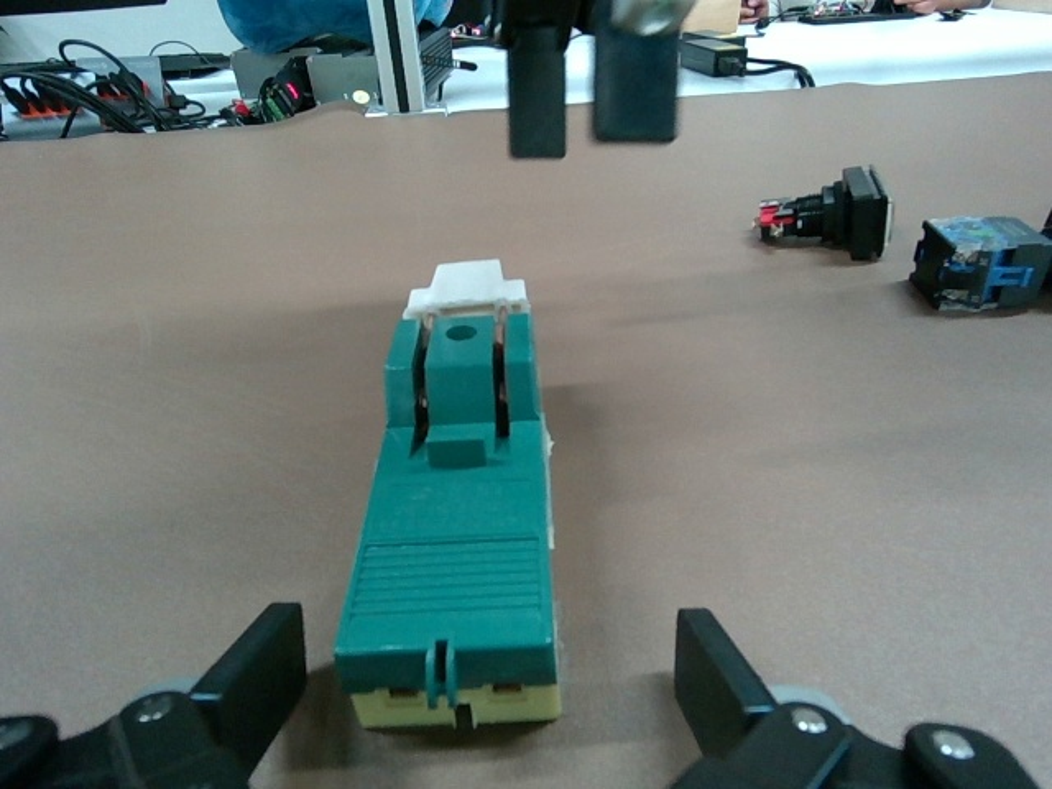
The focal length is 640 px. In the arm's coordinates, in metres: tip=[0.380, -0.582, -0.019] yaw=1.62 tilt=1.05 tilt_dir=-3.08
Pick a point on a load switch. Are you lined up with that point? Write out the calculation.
Load switch: at (462, 526)
Spot straight below the gripper: (491, 642)
Gap right in the image: about -0.004 m
Gap up in the image: about 0.002 m
Image right, in the arm's axes = (cos(yaw), sin(yaw)) = (cos(1.62), sin(1.62)) = (-0.049, 0.999)
Image up, in the arm's axes = (-sin(yaw), cos(yaw)) = (-0.999, -0.049)
Move = gap right * image right + gap up * image up = -0.004 * (-0.049, 0.999) + 0.002 * (-0.999, -0.049) = (-0.002, -0.004) m
New position = tip + move = (0.380, -0.582) + (-0.002, -0.004) = (0.378, -0.586) m
Length of the move = sqrt((-0.002)^2 + (-0.004)^2) = 0.004 m
Lined up (within 0.02 m)? 0.004 < 0.02, so yes
